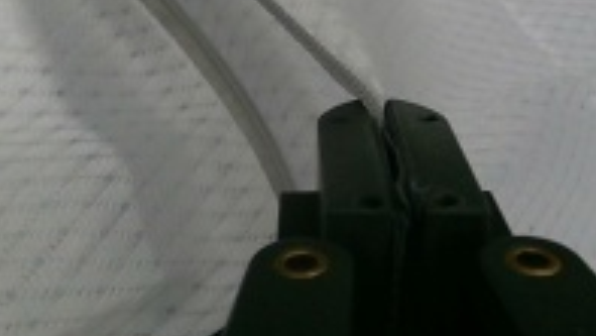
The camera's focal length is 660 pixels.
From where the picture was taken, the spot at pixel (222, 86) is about 163 mm away.
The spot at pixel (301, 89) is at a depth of 162 mm.
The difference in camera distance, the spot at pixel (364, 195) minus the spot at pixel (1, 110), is -61 mm.
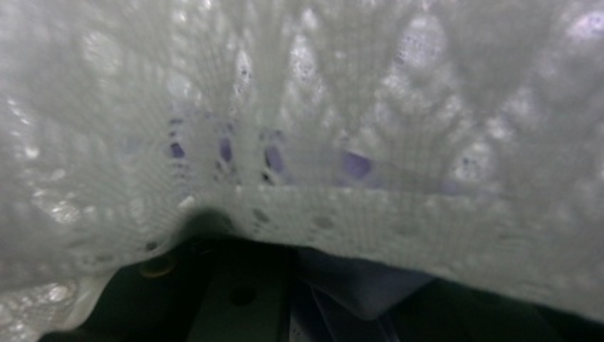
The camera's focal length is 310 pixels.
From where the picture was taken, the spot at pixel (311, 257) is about 78 mm away.
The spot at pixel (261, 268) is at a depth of 69 mm.
